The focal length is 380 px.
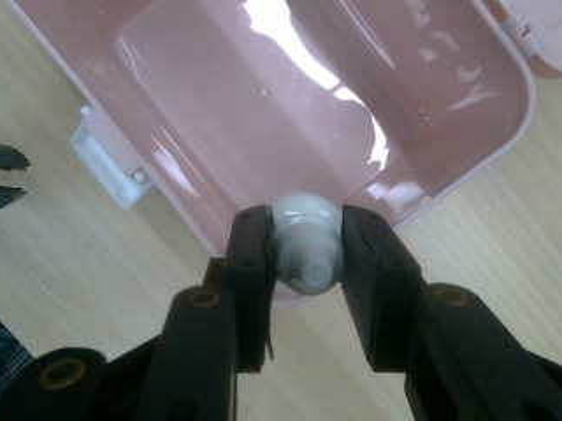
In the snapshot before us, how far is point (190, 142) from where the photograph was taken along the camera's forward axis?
285 millimetres

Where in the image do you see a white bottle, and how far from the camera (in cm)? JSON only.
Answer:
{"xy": [302, 241], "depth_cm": 9.2}

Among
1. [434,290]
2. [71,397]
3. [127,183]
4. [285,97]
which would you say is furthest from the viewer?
[285,97]

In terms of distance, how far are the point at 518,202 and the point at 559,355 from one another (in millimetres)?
131

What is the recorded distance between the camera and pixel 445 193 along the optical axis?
0.166 m

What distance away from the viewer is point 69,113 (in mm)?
285

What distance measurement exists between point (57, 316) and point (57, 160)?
0.125 meters

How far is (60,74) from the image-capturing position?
0.924 feet

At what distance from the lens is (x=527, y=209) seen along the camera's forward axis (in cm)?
30.0

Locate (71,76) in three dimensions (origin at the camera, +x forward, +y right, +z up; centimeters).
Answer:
(15.9, -9.0, 5.7)

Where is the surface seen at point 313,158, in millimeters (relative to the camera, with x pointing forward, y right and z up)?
(289, 24, 39)

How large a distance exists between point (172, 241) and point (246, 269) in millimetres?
236

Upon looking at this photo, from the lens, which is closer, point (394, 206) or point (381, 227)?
point (381, 227)

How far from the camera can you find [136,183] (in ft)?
0.611

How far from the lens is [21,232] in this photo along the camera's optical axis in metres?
0.293

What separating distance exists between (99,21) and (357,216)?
0.814 ft

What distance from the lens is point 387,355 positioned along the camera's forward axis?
3.02 inches

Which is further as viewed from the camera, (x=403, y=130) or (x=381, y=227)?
(x=403, y=130)
